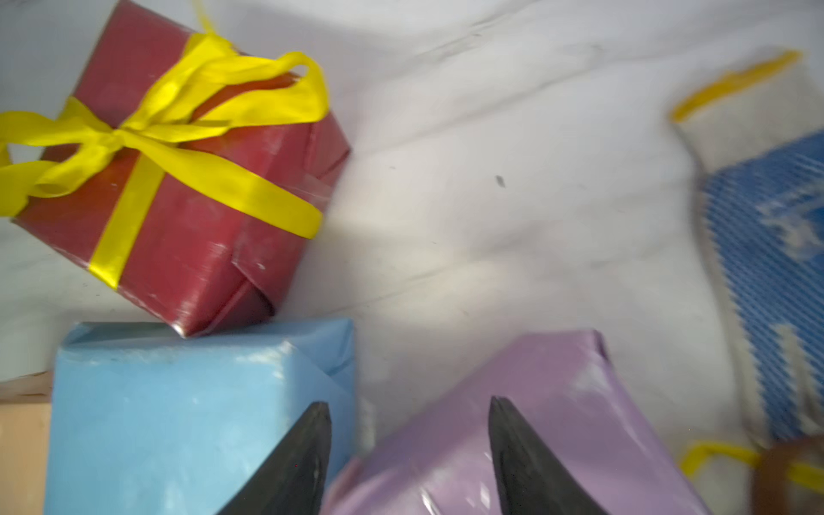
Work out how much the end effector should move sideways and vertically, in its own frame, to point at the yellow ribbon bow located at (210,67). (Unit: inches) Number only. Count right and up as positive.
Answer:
(-3.8, 3.9)
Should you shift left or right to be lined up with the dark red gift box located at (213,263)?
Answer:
left
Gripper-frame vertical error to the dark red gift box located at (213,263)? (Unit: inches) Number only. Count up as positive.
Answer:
0.9
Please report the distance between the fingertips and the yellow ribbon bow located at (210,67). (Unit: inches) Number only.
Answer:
6.7
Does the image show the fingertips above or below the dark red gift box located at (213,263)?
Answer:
below
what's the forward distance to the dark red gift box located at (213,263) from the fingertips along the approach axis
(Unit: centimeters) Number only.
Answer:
5.6
